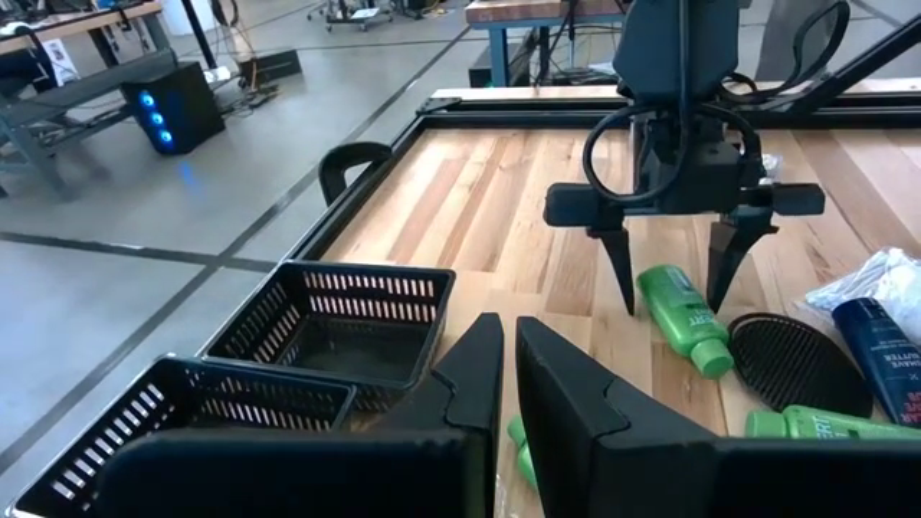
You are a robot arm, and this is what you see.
**Question:** What's the length of the vector from the black basket seen at 337,321 to the green bottle seen at 695,333? Use a full sentence.
**Answer:** A straight line from the black basket seen at 337,321 to the green bottle seen at 695,333 would be 28.5 centimetres long.

**Question:** How wide is the green bottle seen at 695,333 from the gripper's point of view? Use a full sentence.
**Answer:** To fit around the green bottle seen at 695,333, the fingers should spread 3.7 centimetres.

**Question:** From end to end, how long is the green bottle seen at 695,333? Use a full sentence.
**Answer:** Measured end to end, the green bottle seen at 695,333 is approximately 9.4 centimetres.

**Question:** Can you tell how far the green bottle seen at 695,333 is from the camera? Use a full sentence.
**Answer:** The z-distance from the camera to the green bottle seen at 695,333 is 32.4 centimetres.

**Question:** please estimate depth for the black basket seen at 337,321
Use a full sentence.
**Answer:** From the viewpoint of this photo, the black basket seen at 337,321 is 40.8 centimetres away.

